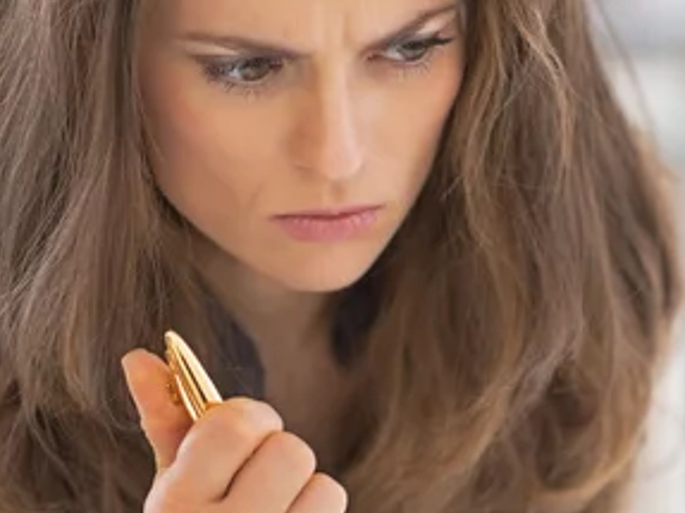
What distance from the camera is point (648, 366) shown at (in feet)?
3.94

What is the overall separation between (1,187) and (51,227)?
0.04 m

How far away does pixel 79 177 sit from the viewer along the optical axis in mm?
1016

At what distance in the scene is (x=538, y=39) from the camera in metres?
1.04

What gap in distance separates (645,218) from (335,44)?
312mm

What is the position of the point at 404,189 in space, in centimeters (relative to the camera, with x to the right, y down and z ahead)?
(3, -3, 106)

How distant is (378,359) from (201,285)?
11 centimetres

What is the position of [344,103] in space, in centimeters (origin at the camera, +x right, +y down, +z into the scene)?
(0, -7, 98)

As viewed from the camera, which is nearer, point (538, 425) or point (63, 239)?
point (63, 239)

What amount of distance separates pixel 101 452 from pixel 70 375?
81mm

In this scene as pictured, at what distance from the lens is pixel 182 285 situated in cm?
111

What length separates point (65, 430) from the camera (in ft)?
3.74

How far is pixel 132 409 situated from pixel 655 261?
0.32m

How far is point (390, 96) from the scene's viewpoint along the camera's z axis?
40.1 inches

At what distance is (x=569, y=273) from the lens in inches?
44.3

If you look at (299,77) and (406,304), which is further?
(406,304)

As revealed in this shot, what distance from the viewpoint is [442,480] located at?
3.76 feet

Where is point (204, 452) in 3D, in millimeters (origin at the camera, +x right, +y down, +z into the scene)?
(-61, 87, 933)

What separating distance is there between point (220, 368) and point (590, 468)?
219 millimetres

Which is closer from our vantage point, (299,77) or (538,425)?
(299,77)

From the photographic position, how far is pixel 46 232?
1.05 meters
